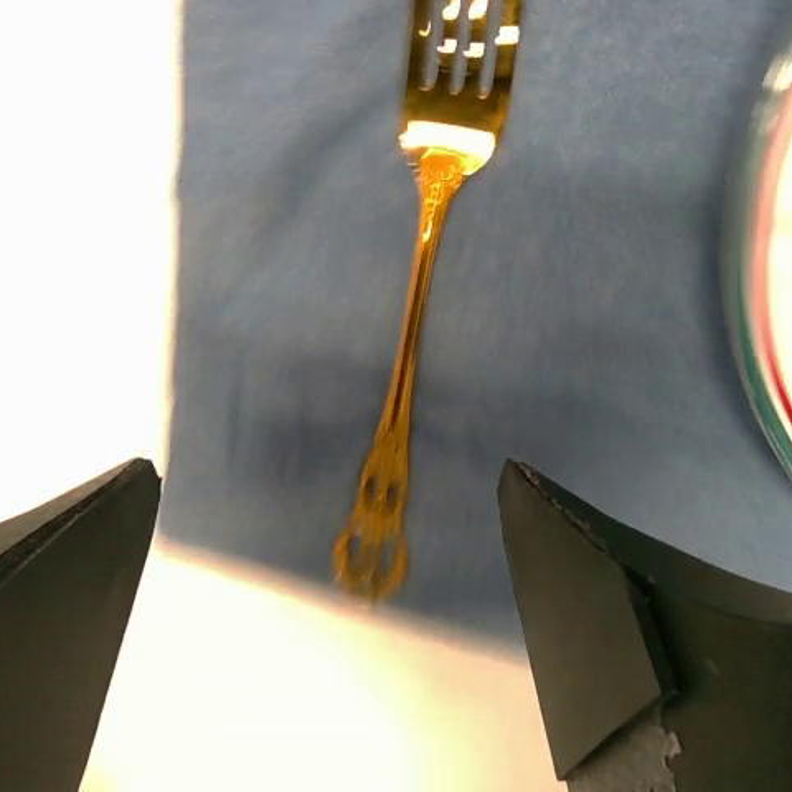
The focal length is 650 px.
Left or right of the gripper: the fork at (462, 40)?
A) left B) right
B)
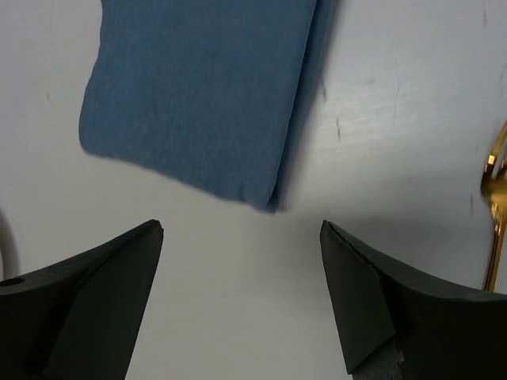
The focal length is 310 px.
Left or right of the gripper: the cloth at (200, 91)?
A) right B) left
B)
